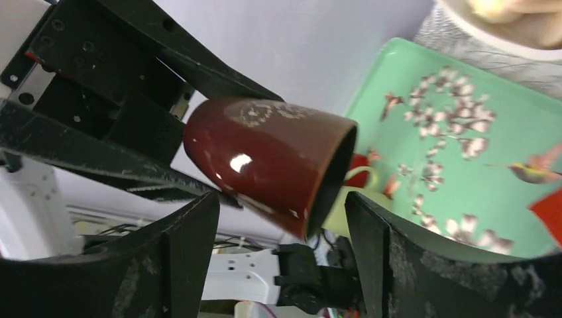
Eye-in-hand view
Is the target, the light green mug at (336,223), left or right of where the fingers are? Answer in a sentence.
Relative to the end effector, the light green mug at (336,223) falls on the right.
Is the target, the green floral tray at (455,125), left or right of where the fingers are? Answer in a sentence.
Relative to the end effector, the green floral tray falls on the right.
What's the approach-axis offset to the green floral tray from the fingertips? Answer in a sentence.
Along where the gripper points, the separation between its tips and the green floral tray is 19.6 centimetres.
Along the approach direction, how far must the gripper still advance to reach the light green mug at (336,223)? Answer in a sentence.
Measured along the approach axis, the fingertips are short of the light green mug at (336,223) by 12.1 centimetres.
Can you confirm the jaws are lined up with the red mug at (270,147) to within 5 centimetres? True or false?
true
